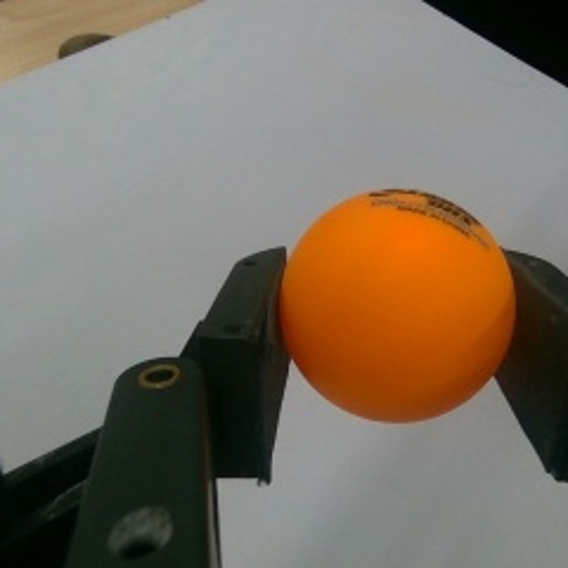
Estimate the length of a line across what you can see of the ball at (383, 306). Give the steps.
Actual size ≈ 4.1 cm
Edges: (280, 306), (514, 306)
Apparent size = 514 − 280 = 234 px
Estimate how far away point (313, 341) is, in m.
0.09
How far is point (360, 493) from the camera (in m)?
0.22
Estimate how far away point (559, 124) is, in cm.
38.9
